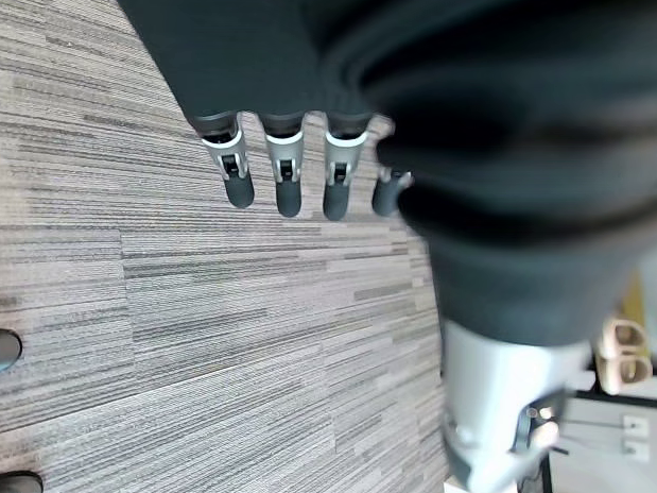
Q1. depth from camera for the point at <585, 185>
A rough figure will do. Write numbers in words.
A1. Five centimetres.

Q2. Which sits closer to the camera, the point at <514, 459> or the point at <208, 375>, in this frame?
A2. The point at <514, 459>.

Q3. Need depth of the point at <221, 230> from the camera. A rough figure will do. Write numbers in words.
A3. Sixty-five centimetres.

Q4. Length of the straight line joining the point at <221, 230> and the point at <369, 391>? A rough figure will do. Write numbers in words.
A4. Fifty-seven centimetres.

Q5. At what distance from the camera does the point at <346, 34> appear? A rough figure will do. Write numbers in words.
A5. Five centimetres.

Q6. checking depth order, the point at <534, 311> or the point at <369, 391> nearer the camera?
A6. The point at <534, 311>.

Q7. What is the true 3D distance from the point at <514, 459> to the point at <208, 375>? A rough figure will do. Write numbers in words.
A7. Sixty-one centimetres.

